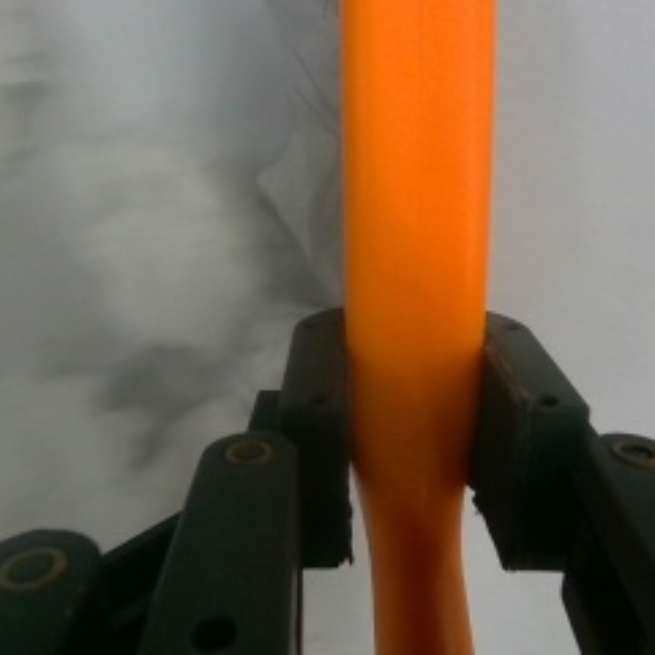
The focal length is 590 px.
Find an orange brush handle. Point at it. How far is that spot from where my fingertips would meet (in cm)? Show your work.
Where the fingertips would meet: at (400, 372), depth: about 11.2 cm
Orange brush handle: at (416, 42), depth: about 7.7 cm
Forward = object depth - fingertip depth = 7.7 - 11.2 = -3.5 cm
Right of the fingertips: about -0.1 cm
Down from the fingertips: about -4.6 cm
Distance = sqrt(forward^2 + right^2 + down^2) = sqrt((-3.5)^2 + (-0.1)^2 + (-4.6)^2) = 5.8 cm
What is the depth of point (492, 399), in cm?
8.6
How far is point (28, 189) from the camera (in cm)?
13.9
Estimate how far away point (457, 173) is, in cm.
8.2
